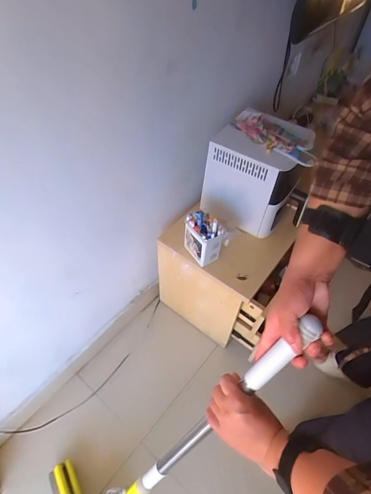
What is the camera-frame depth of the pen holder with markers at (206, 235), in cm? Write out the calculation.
Edge pixels: (201, 210), (201, 267)
Real size parallel to the image plane ≈ 16.6 cm
Size in pixels = 267 - 210 = 57 px
Focal length ≈ 310 px
Depth = focal length * real size / size in pixels = 310 * 16.6 / 57 = 90.3 cm
